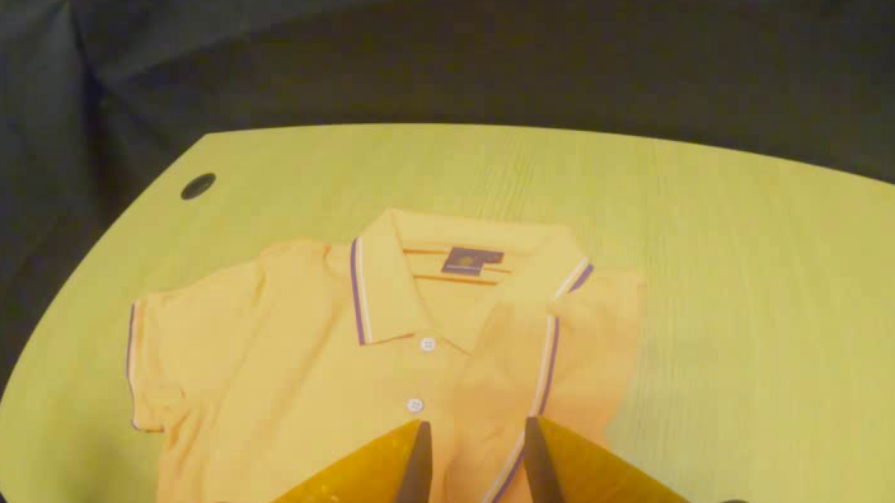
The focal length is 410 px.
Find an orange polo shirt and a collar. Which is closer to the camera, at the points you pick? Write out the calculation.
Orange polo shirt: pixel (449, 320), depth: about 25.8 cm
Collar: pixel (544, 250), depth: about 30.1 cm
Comparison: 25.8 < 30.1
Answer: orange polo shirt
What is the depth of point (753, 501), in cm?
14.6
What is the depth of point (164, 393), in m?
0.223
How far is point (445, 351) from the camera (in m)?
0.241
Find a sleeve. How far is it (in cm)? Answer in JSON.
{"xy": [195, 324], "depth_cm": 27.7}
